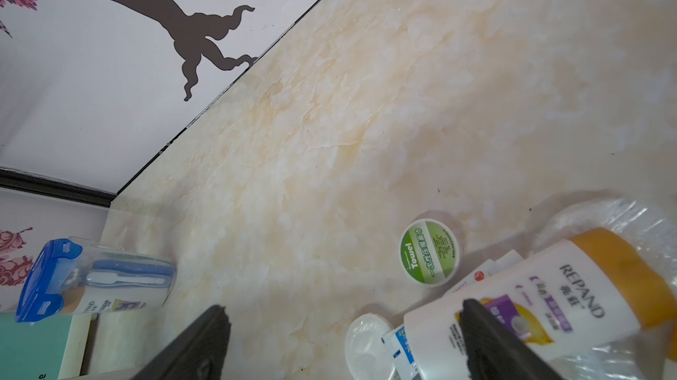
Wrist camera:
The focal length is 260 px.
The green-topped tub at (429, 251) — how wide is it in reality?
1.8 inches.
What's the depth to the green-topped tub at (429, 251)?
8.0 inches.
